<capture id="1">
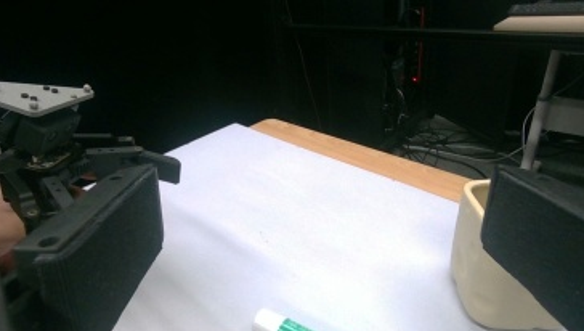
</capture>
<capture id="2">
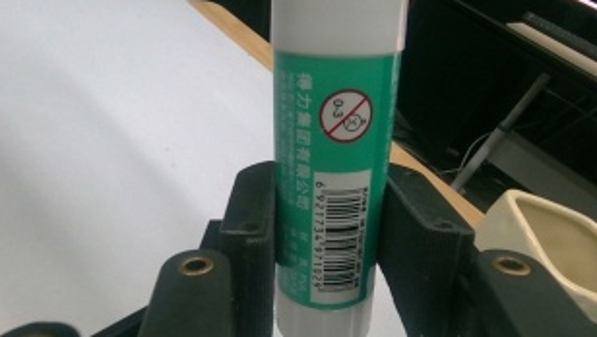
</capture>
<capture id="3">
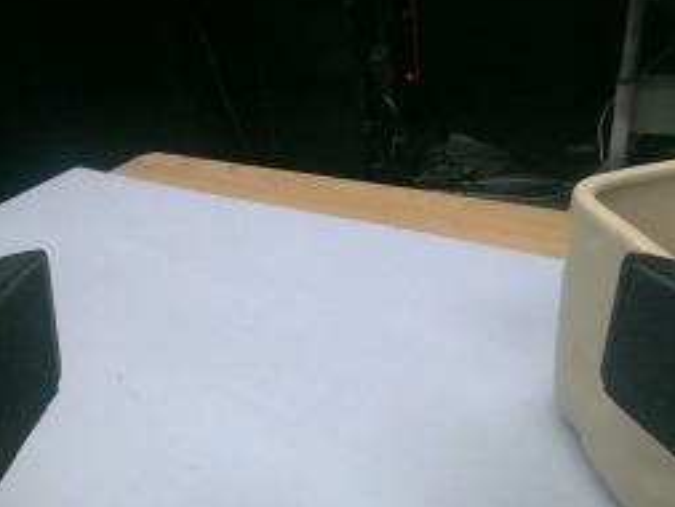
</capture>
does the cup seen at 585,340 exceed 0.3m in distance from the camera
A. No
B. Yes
A
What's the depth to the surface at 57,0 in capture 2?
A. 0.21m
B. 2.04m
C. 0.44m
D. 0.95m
C
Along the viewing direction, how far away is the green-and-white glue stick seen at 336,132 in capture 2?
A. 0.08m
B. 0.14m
A
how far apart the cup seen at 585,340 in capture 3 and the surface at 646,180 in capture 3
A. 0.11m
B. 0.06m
B
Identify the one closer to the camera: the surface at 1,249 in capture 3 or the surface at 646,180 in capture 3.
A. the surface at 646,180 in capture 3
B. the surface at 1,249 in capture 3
A
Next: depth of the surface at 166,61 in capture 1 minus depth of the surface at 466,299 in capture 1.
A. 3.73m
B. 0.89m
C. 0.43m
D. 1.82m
B
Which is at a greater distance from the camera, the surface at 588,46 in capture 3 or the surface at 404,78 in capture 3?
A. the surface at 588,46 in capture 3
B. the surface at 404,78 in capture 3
B
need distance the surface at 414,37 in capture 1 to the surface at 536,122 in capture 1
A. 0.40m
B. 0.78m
B
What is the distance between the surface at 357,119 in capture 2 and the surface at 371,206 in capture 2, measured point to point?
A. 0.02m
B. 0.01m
A
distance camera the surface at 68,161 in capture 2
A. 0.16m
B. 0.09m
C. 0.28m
C
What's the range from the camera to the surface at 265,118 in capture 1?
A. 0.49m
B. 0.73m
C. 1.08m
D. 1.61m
D
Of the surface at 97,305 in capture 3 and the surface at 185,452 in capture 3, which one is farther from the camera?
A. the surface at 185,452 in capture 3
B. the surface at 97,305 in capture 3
B
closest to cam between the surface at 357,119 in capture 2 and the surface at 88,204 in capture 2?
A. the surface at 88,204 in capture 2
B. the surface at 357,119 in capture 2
B
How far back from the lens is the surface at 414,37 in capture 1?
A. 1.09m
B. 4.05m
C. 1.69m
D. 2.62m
A
